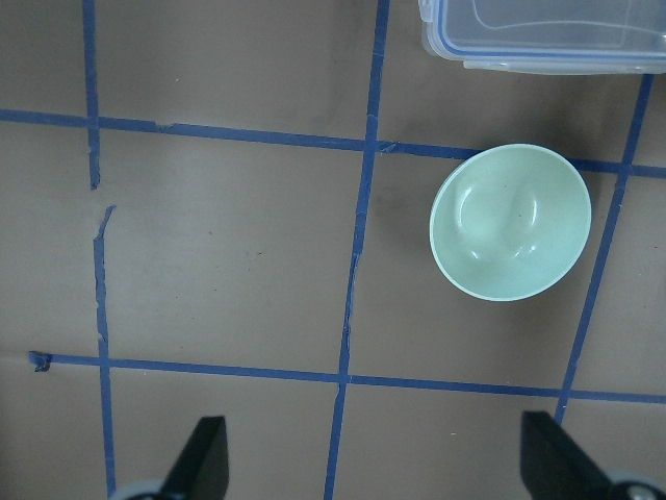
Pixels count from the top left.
can u tell if the green bowl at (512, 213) is left or right of gripper
Right, judging by the image.
How much up-down offset separates the green bowl from the TCP's approach line in the tool frame?
Roughly 5.9 cm up.
Please estimate how far the green bowl lies ahead of the gripper tips along its pointing axis.
30.1 cm.
